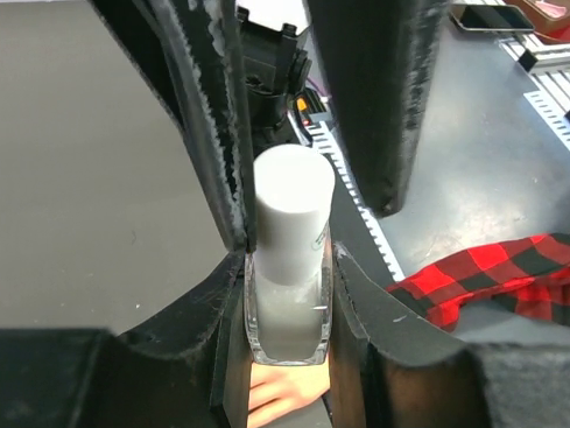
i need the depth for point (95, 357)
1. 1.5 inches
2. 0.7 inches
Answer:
1
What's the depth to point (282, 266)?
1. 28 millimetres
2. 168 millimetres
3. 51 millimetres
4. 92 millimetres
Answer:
4
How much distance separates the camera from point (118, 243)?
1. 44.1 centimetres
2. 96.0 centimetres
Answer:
1
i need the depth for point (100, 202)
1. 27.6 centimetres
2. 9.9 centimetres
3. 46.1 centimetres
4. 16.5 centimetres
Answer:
3
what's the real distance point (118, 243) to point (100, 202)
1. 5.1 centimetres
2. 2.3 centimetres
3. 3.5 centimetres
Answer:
1
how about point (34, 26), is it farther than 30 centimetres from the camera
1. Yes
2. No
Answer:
1
